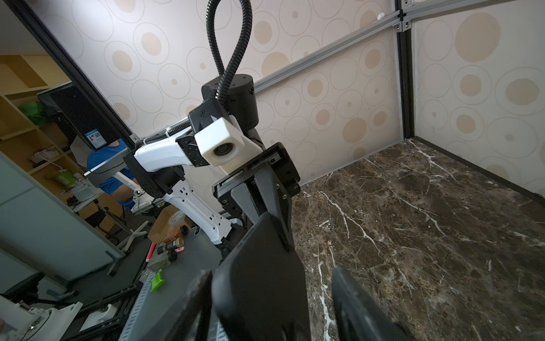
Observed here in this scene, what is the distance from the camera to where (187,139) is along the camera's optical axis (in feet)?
1.024

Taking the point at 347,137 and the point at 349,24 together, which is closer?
the point at 349,24

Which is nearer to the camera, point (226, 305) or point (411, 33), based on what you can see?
point (226, 305)

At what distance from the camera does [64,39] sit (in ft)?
1.864

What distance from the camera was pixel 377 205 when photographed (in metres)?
0.604

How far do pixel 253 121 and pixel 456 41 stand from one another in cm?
64.2

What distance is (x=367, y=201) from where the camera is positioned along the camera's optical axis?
2.066 feet

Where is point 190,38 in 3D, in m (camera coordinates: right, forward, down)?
(-0.261, 0.605, -0.386)

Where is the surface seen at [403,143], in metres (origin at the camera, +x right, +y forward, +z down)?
(0.532, 0.775, -0.097)

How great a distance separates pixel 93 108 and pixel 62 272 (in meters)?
2.718

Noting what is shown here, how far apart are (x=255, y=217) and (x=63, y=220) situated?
2.824 metres

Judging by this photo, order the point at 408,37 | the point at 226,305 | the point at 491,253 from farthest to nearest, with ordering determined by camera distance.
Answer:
1. the point at 408,37
2. the point at 491,253
3. the point at 226,305

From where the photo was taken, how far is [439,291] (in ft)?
1.284

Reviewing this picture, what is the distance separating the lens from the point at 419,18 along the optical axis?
597 millimetres

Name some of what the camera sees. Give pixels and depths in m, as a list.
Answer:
- blue sign (95, 138): 0.785 m

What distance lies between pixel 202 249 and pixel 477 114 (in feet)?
3.280

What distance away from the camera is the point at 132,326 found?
0.623 m

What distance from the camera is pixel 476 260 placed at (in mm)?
405
